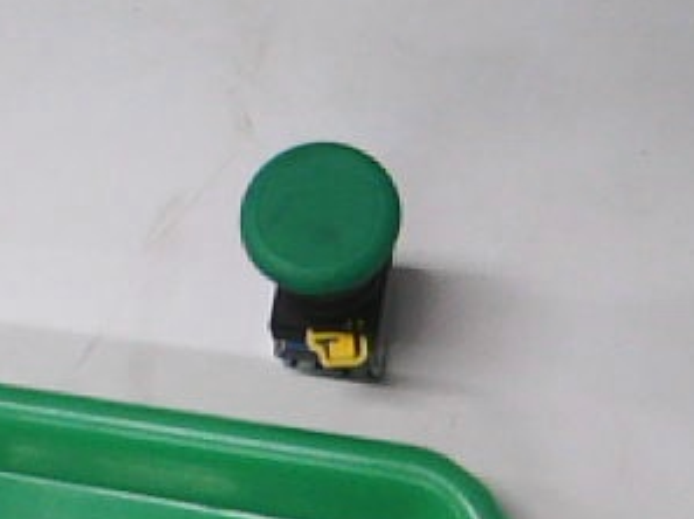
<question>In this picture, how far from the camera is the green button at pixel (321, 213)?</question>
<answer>From the lens, the green button at pixel (321, 213) is about 10.7 in away.</answer>
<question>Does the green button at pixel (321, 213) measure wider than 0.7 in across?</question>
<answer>Yes</answer>
